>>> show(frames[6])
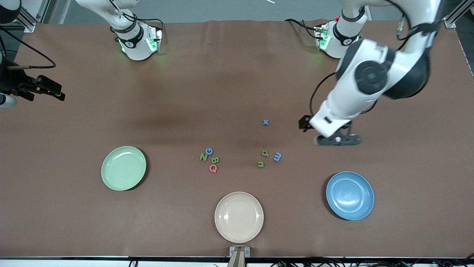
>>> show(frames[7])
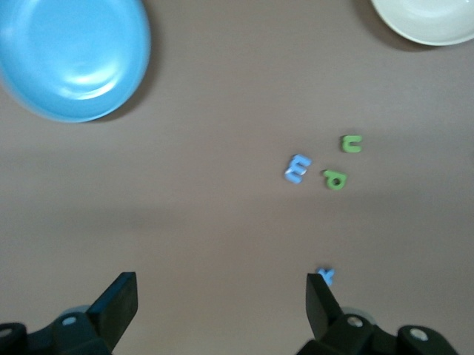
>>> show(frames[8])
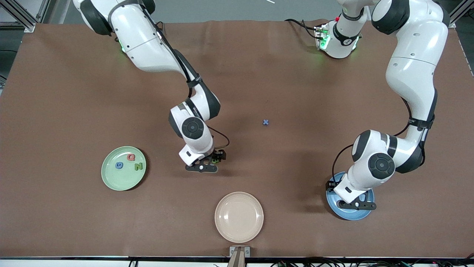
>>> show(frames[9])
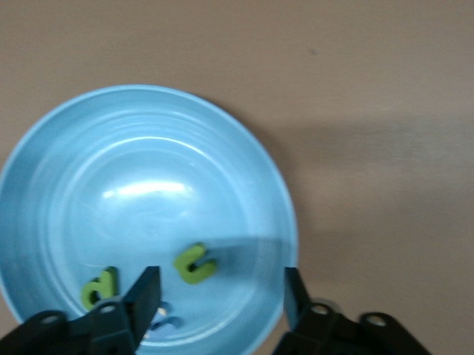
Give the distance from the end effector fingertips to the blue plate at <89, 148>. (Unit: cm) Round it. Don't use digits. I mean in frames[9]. thirteen centimetres
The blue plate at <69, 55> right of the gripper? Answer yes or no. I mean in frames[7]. no
